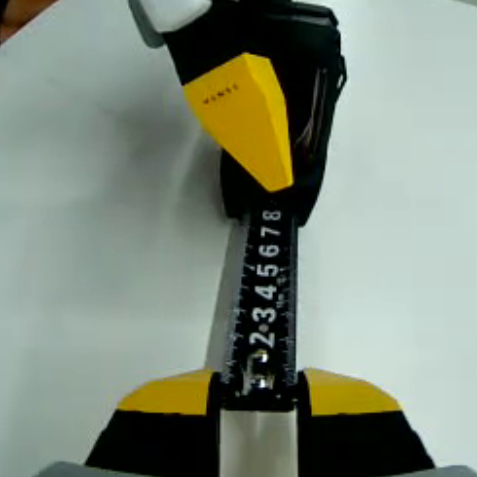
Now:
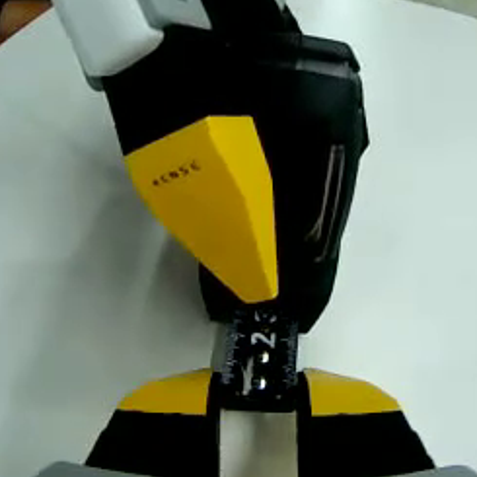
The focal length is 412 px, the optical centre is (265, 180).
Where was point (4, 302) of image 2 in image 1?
[47, 226]
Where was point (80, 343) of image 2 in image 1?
[115, 252]
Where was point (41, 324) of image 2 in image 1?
[81, 240]
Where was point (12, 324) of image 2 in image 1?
[55, 242]
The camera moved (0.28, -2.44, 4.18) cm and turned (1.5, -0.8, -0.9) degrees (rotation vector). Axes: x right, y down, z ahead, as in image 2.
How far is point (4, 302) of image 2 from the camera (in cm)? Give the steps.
In image 1: (47, 226)
Lens distortion: too large to triangulate
Estimated depth ≈ 13.9 cm
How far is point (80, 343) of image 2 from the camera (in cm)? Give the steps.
In image 1: (115, 252)
Lens distortion: too large to triangulate
Estimated depth ≈ 13.3 cm
